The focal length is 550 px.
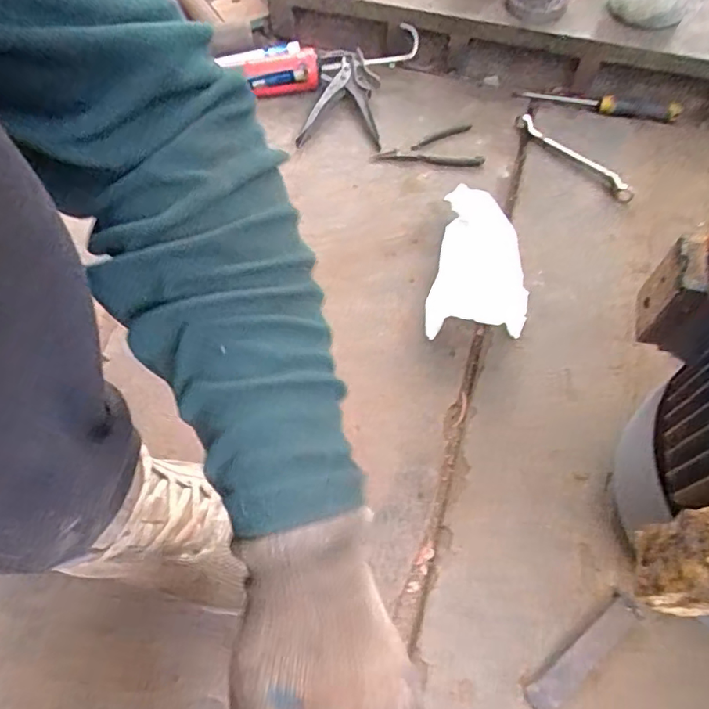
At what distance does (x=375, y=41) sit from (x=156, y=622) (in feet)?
2.663

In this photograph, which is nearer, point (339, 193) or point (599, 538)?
point (599, 538)

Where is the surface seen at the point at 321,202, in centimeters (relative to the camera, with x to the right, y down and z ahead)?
(-4.3, -19.6, 70.7)

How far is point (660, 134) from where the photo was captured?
0.794 meters

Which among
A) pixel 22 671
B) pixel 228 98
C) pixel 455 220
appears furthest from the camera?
pixel 455 220

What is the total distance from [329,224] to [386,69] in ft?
1.041

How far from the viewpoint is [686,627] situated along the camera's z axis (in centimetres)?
48.6

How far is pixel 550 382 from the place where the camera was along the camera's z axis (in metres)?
0.593

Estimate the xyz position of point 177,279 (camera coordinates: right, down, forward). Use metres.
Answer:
(-0.080, -0.034, 0.247)

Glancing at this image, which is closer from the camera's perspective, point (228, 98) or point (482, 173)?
point (228, 98)

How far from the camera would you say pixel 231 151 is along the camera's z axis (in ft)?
0.827

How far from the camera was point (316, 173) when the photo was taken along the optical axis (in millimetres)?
735

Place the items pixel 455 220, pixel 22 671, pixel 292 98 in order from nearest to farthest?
pixel 22 671 < pixel 455 220 < pixel 292 98

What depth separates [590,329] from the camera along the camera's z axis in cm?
62.3

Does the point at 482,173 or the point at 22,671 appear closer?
the point at 22,671

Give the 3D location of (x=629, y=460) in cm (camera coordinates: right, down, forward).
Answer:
(27.5, 10.6, 55.0)

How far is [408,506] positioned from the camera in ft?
1.758

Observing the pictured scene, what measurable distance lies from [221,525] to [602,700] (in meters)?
0.350

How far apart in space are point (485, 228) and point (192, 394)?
47.8 centimetres

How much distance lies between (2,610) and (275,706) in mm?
413

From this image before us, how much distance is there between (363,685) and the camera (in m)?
0.218

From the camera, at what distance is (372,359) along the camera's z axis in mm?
608

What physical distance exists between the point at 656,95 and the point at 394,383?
1.963 ft
